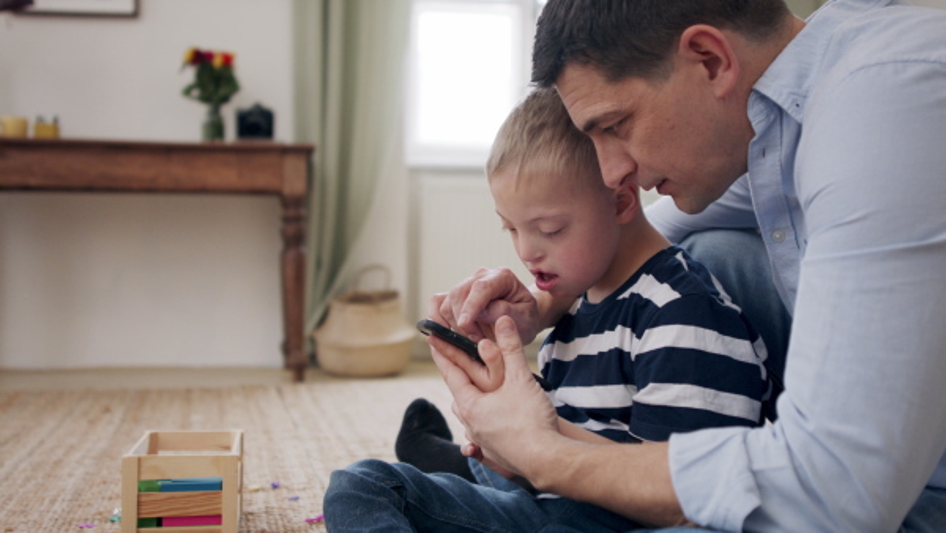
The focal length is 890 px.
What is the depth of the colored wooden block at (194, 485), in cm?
127.8
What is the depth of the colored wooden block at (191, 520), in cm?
129.7
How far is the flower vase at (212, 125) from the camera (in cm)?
308.6
